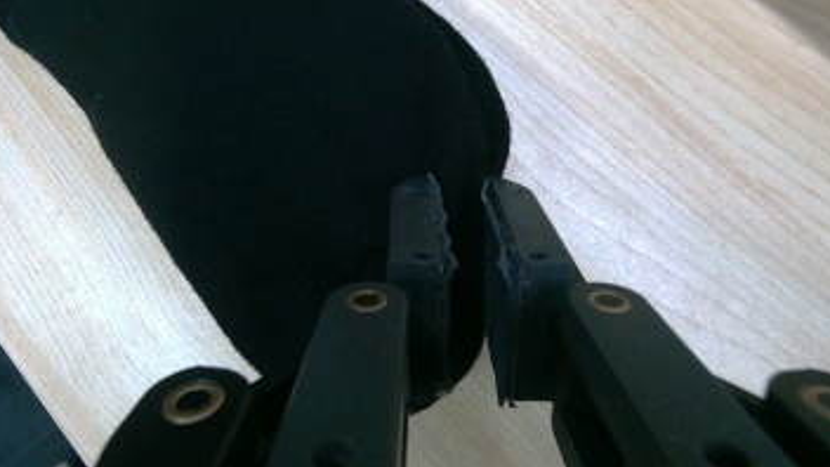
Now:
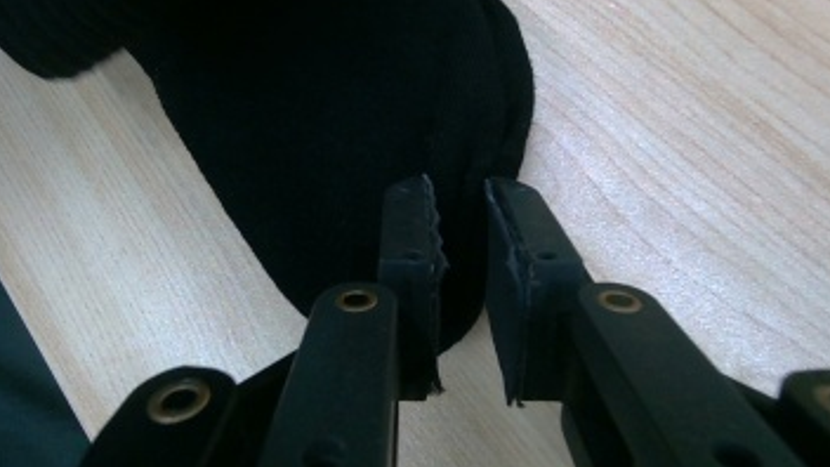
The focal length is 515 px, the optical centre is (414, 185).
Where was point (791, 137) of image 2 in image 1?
[661, 92]
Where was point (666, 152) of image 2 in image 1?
[559, 106]
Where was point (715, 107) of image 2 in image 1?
[600, 66]
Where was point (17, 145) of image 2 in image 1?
out of view
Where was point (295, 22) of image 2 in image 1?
out of view
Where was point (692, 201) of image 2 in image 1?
[580, 149]
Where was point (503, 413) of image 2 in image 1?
hidden
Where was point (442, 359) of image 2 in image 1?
hidden
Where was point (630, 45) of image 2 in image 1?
[529, 11]
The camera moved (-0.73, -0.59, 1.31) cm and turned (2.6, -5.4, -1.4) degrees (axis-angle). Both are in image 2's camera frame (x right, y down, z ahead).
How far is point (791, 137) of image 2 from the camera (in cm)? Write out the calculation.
Same point in image 1: (661, 92)
Lens distortion: small
Without the rotation = (661, 92) rotated by (-2.6, 5.4, 1.4) degrees = (724, 119)
Parallax in x = 724 - 791 = -67 px
Pixels from centre = 724 - 414 = 310 px
Depth = (focal length × move right - pixels from centre × move ahead) / parallax = (515 × (-0.73) - 310 × 1.31) / (-67) = (-375.95 - 406.1) / (-67) = -782.05 / (-67) = 11.7 cm
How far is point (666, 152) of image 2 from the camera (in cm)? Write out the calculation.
Same point in image 1: (559, 106)
Lens distortion: small
Without the rotation = (559, 106) rotated by (-2.6, 5.4, 1.4) degrees = (614, 132)
Parallax in x = 614 - 666 = -52 px
Pixels from centre = 614 - 414 = 200 px
Depth = (focal length × move right - pixels from centre × move ahead) / parallax = (515 × (-0.73) - 200 × 1.31) / (-52) = (-375.95 - 262) / (-52) = -637.95 / (-52) = 12.3 cm
